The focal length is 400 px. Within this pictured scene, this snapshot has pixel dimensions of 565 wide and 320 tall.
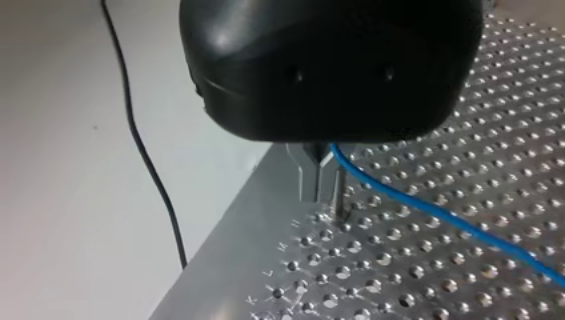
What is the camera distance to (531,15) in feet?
1.379

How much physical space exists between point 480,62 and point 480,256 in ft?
0.670

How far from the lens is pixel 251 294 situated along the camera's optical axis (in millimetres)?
250

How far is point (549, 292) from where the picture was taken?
241mm

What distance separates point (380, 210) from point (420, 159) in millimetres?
58

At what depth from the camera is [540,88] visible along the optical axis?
35.2cm

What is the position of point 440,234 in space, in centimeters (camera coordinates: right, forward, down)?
(10.2, 26.9, 4.1)

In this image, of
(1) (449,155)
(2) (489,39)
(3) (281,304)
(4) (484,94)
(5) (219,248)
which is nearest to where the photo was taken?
(3) (281,304)

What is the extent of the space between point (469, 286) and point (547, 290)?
0.045 m

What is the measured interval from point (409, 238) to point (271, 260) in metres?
0.093

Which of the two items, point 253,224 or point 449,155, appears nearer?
point 253,224

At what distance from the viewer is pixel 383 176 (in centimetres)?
30.1

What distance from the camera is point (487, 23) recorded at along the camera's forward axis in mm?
416

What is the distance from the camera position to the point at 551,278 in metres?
0.246

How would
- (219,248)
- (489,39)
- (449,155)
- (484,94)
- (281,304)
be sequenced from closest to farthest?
(281,304) < (219,248) < (449,155) < (484,94) < (489,39)

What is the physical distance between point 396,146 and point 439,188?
4.8cm

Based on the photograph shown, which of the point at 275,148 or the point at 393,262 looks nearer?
the point at 393,262

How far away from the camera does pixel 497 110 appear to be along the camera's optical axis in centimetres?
33.7

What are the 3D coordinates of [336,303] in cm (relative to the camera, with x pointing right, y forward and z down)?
(3.0, 24.4, 7.8)

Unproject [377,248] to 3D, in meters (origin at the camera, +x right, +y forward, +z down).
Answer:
(0.059, 0.264, 0.050)

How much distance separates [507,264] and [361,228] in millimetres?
91

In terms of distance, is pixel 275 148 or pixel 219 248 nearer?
pixel 219 248

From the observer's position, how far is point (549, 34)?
39.9cm
